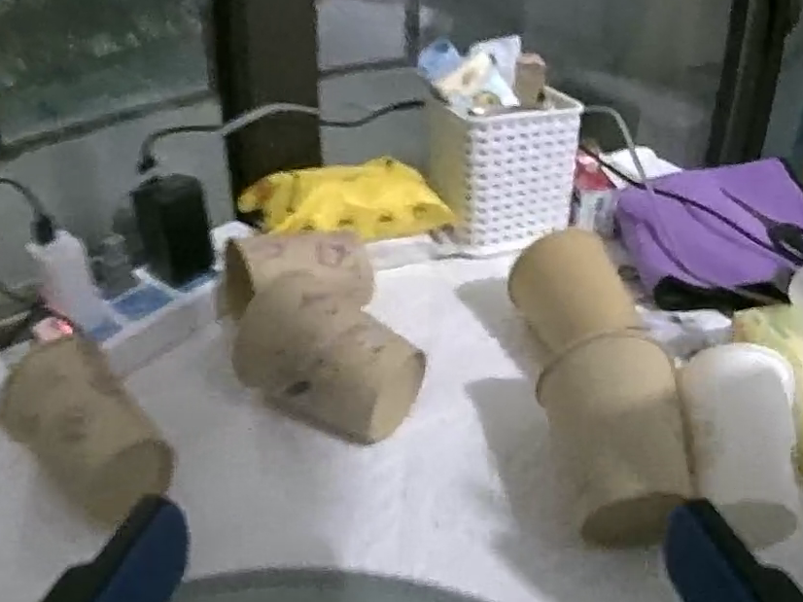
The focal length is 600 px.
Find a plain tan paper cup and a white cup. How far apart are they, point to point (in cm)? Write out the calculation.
Plain tan paper cup: pixel (568, 288), depth ≈ 33.7 cm
White cup: pixel (735, 389), depth ≈ 25.5 cm
Gap across the image ≈ 8.4 cm
Depth gap = 33.7 - 25.5 = 8.2 cm
Straight-line distance = sqrt(gap across the image^2 + depth gap^2) = sqrt(8.4^2 + 8.2^2) = 11.7 cm
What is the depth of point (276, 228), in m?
0.386
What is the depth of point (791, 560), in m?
0.244
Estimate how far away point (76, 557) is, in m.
0.247
